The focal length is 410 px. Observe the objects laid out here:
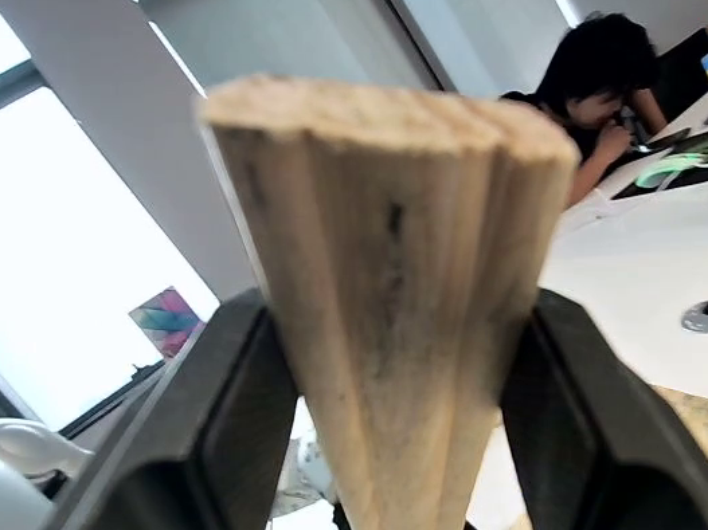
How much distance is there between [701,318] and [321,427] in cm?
48.1

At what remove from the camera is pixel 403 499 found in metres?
0.096

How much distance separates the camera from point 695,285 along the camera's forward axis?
0.450 metres

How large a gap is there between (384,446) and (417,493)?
0.068 feet

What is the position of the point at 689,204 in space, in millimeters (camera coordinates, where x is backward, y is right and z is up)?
(-632, 550, 99)

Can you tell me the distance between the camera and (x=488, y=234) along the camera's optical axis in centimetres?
6.0

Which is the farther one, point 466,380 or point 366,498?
point 366,498

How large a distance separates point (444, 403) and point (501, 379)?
0.039 ft

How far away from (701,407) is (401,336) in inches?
13.76

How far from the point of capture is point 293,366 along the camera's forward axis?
0.075 m

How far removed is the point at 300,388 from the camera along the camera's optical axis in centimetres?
7.9

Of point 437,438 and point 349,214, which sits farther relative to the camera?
point 437,438

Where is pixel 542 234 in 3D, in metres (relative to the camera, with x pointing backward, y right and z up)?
(-0.061, 0.029, 0.005)

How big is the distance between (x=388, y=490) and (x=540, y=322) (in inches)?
2.25

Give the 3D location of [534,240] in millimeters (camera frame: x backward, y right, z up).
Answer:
(-61, 28, 4)

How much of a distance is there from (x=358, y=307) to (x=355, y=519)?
72 mm

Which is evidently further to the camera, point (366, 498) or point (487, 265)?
point (366, 498)

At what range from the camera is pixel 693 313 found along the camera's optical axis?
0.410 meters

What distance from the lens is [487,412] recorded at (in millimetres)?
80

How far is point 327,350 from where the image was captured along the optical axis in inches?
2.79

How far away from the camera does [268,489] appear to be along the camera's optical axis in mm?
71
